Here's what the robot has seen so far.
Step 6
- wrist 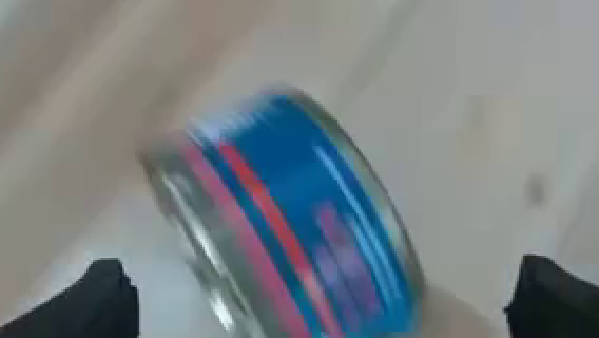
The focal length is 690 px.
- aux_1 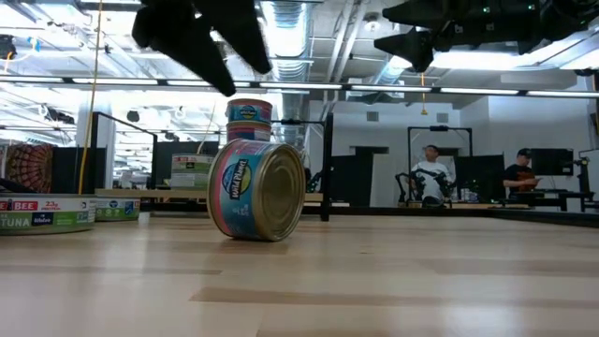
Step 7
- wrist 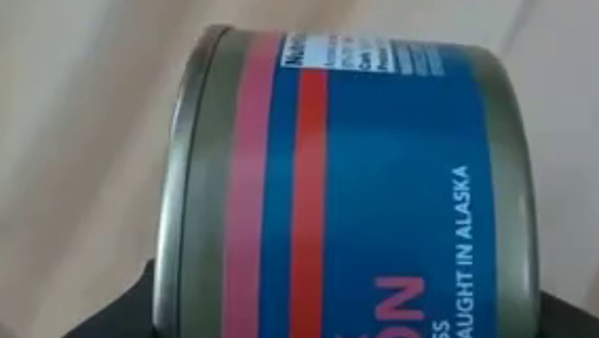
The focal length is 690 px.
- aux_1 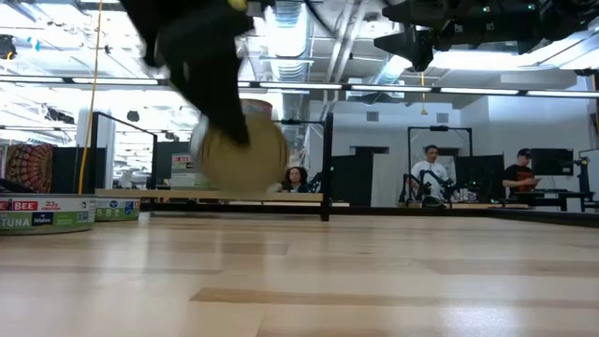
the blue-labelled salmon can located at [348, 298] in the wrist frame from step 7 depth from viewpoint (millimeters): 79
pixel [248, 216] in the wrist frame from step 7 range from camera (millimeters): 81
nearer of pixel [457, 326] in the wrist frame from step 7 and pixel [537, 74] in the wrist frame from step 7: pixel [457, 326] in the wrist frame from step 7
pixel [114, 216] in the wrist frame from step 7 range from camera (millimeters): 202
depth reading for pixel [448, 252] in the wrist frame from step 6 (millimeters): 235
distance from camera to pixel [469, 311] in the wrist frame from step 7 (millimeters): 80
